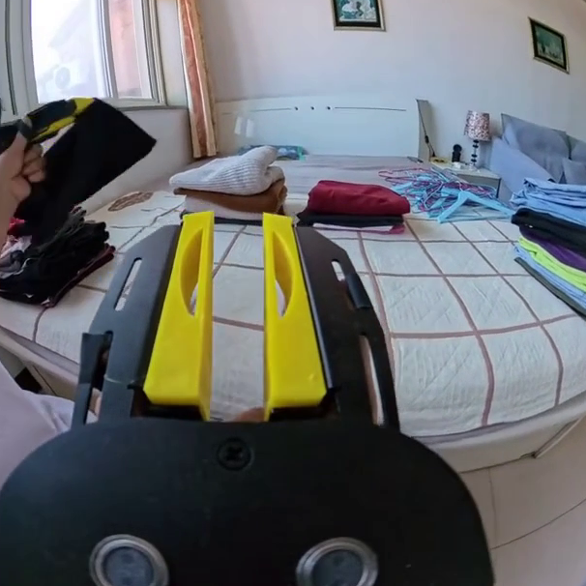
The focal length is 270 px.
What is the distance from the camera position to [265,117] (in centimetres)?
216.4

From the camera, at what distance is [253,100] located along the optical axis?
6.835 feet

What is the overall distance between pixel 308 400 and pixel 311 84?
8.828 feet

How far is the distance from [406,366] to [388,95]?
252.0cm

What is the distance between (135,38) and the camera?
54.49 inches

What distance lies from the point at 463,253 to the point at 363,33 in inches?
92.55

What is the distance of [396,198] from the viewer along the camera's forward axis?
0.81m

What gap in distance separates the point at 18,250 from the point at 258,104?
239.9 centimetres

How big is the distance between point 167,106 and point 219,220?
157.0cm

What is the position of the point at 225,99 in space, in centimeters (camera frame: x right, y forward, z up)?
(-57.7, 208.2, 182.5)

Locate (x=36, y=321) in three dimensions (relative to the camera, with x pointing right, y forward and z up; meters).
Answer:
(-0.620, 0.473, -0.099)

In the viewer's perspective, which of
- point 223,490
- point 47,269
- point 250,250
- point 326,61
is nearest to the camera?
point 223,490

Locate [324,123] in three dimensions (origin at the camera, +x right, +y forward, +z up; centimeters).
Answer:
(34.2, 216.0, 150.9)

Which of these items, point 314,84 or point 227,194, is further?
point 314,84

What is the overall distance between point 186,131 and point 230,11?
1.33 meters

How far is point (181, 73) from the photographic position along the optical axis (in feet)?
5.72

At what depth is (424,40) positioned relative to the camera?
5.393 ft

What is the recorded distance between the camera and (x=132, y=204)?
112.8 centimetres

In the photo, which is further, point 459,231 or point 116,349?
point 459,231

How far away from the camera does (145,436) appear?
0.153 feet

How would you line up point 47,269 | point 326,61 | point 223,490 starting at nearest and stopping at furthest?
point 223,490 → point 47,269 → point 326,61

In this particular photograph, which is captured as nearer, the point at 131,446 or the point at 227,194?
the point at 131,446

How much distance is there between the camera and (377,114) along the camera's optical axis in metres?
2.07
